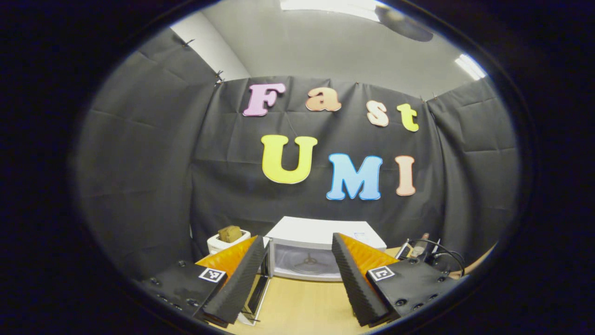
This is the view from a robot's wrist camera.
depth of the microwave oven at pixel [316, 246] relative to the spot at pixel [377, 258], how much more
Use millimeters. The microwave oven at pixel [316, 246] sits deeper in the scene than the spot at pixel [377, 258], by 346 mm.
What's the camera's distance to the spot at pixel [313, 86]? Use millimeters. Along the camera's viewing axis, the spot at pixel [313, 86] is 1030 mm out.
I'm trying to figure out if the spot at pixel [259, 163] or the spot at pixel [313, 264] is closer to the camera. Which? Measured from the camera, the closer of the spot at pixel [259, 163] and the spot at pixel [313, 264] is the spot at pixel [313, 264].
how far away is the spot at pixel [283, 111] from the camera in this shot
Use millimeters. In this image, the depth of the spot at pixel [283, 111] is roughly 978 mm.
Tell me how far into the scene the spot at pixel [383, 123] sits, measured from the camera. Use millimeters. The spot at pixel [383, 123] is at a depth of 927 mm.
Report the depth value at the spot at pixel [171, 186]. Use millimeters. The camera sees the spot at pixel [171, 186] at a depth of 656 mm.
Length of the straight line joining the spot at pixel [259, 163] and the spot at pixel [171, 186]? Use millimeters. Straight-line distance, the spot at pixel [259, 163] to the spot at pixel [171, 186]: 605 mm.
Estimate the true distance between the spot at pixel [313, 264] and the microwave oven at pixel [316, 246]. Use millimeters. The distance separating the spot at pixel [313, 264] and the microwave oven at pixel [316, 246] is roughly 263 mm.
